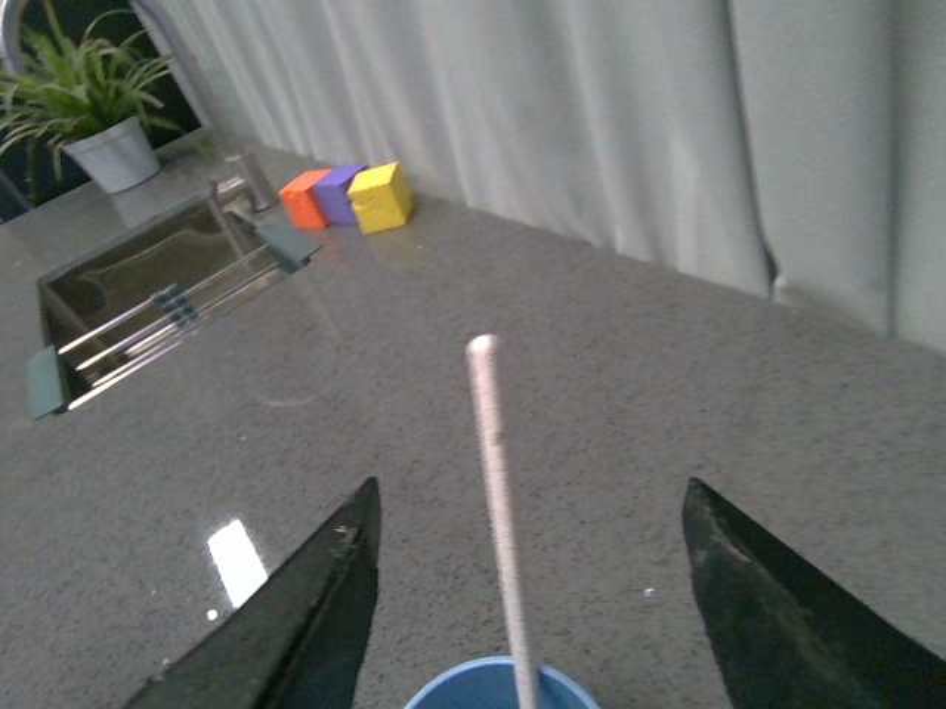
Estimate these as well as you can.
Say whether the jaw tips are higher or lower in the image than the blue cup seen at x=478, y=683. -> higher
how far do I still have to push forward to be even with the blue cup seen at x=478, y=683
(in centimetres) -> 3.8 cm
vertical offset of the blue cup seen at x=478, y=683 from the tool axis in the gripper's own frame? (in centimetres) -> 11.9 cm down
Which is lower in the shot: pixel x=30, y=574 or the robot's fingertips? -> pixel x=30, y=574
